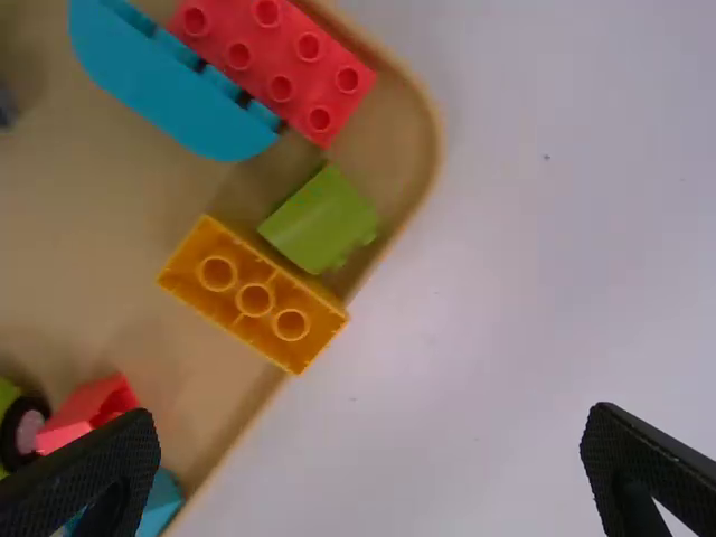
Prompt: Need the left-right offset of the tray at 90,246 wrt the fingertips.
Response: 10.9 centimetres to the left

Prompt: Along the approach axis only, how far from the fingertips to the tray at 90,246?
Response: 8.7 centimetres

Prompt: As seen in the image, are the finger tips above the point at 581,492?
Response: yes

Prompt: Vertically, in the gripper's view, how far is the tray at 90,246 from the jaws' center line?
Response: 0.7 centimetres up

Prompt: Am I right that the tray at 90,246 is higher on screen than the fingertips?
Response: yes

